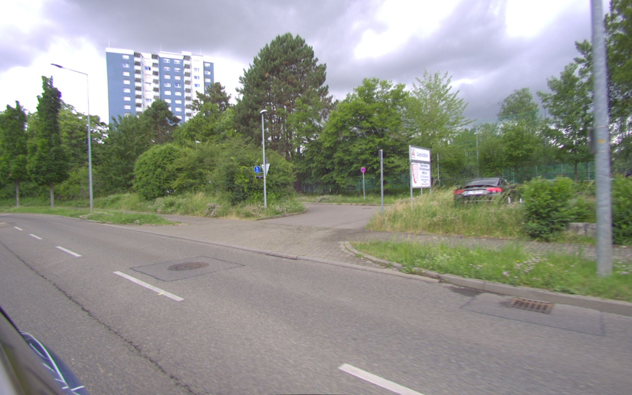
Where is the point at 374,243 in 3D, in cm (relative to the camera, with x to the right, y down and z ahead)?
(172, 125, 892)

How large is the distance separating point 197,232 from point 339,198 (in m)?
17.9

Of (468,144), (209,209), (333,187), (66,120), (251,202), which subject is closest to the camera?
(251,202)

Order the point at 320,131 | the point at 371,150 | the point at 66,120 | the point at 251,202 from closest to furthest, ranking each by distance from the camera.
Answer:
1. the point at 251,202
2. the point at 371,150
3. the point at 320,131
4. the point at 66,120

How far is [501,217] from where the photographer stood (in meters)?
10.0

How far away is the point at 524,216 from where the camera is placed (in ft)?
31.8

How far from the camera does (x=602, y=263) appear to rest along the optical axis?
529 centimetres

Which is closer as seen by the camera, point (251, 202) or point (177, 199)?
point (251, 202)

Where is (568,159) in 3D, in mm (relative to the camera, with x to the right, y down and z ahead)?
(17681, -2489, 22508)

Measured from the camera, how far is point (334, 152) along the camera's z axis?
3395cm

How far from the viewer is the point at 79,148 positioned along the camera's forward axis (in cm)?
4496

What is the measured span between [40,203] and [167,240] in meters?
43.7

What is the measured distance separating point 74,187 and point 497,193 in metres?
48.6

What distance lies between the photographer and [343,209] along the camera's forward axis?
78.5 feet

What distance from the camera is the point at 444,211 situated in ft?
36.6

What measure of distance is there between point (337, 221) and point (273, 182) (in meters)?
6.04

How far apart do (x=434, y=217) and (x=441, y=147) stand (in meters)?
15.8

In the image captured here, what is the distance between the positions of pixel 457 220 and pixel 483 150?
19004 mm

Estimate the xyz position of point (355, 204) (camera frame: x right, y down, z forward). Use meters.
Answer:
(3.73, 0.68, 27.91)

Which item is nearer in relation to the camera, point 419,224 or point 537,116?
point 419,224

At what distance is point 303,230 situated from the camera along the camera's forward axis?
1323 cm

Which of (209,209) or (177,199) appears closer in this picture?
(209,209)

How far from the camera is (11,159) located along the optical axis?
124ft
